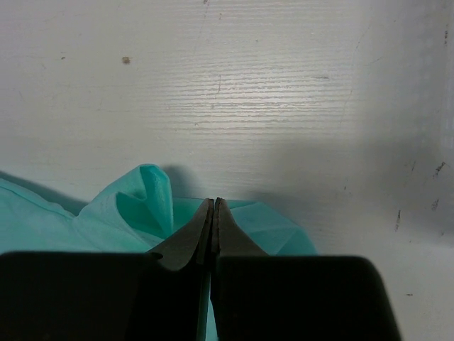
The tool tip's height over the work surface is 61 millimetres.
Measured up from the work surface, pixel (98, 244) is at 16 millimetres.
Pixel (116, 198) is 21 millimetres above the work surface.
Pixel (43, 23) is 0 millimetres above the work surface.
